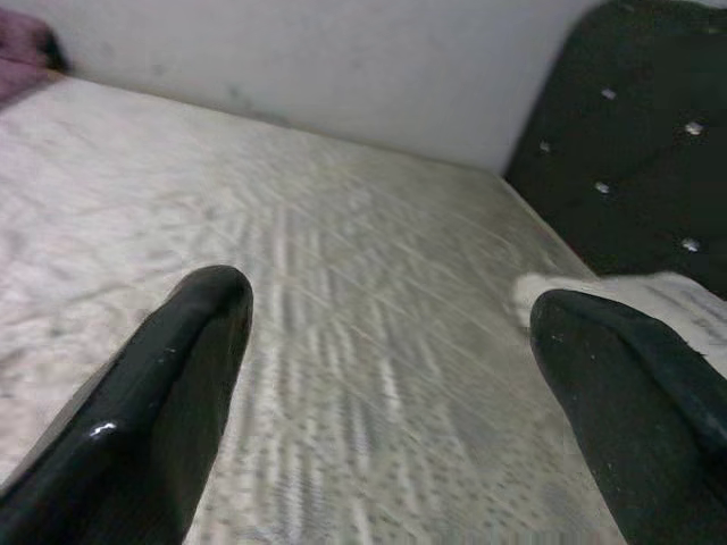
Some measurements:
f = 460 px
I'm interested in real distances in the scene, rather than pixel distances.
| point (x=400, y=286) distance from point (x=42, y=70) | 95.4 cm |
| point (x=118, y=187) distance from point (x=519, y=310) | 71.8 cm |
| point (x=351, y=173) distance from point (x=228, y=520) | 87.1 cm |
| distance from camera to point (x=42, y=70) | 103.6 cm |
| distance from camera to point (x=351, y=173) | 113.5 cm |
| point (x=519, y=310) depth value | 78.7 cm |
